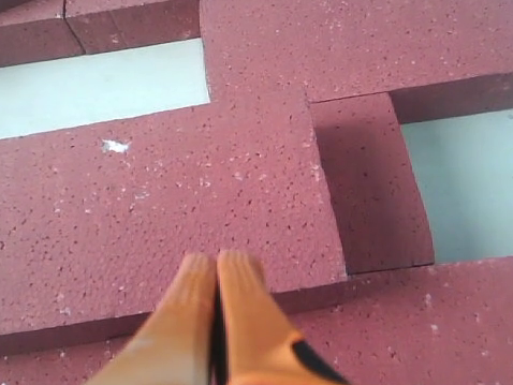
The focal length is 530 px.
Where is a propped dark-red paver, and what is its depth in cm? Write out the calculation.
Location: (379, 211)
Opposite edges: (352, 97), (392, 268)
Size in the image = √((392 − 352)² + (268 − 97)²) = 176 px
Physical size ≈ 11.7 cm
Distance = focal length × physical size ÷ size in the image = 530 × 11.7 ÷ 176 = 35.2 cm
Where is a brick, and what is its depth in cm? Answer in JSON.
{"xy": [441, 31], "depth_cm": 37.7}
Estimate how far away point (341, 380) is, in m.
0.071
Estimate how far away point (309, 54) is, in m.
0.384
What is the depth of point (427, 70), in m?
0.363
